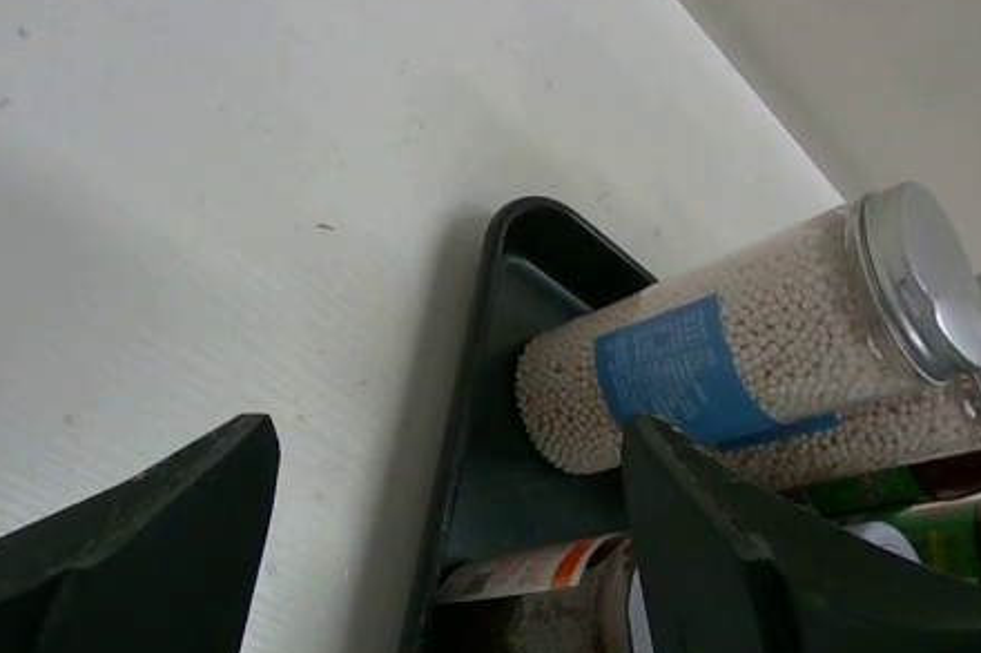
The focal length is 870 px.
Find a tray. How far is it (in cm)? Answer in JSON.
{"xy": [525, 248], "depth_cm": 35.5}
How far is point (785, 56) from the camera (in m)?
0.61
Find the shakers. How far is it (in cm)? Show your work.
Position in the image: (736, 359)
Edge pixels: (533, 442), (968, 263)
Span in the image = sqrt((968 - 533)^2 + (442 - 263)^2) = 470 px
Real span: about 15.4 cm
Depth = focal length * real span / span in the image = 870 * 15.4 / 470 = 28.5 cm
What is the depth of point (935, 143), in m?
0.63
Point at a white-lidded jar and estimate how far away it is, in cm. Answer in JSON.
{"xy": [547, 649], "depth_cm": 22.6}
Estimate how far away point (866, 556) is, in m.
0.08
